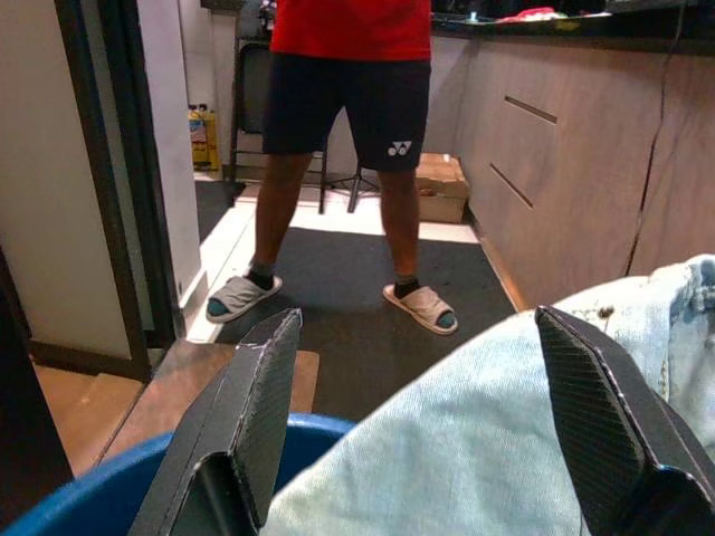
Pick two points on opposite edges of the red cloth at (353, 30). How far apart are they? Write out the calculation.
True span ≈ 34.9 cm
Edges: (275, 30), (429, 30)
Span in the image = 429 - 275 = 154 px
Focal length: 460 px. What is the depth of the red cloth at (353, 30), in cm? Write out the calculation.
Depth = focal length * true span / span in the image = 460 * 34.9 / 154 = 104.2 cm
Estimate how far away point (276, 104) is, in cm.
107.7
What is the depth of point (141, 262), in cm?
100.8
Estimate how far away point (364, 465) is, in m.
0.209
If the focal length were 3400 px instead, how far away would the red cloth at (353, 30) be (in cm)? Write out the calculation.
Depth = focal length * true span / span in the image = 3400 * 34.9 / 154 = 770.5 cm
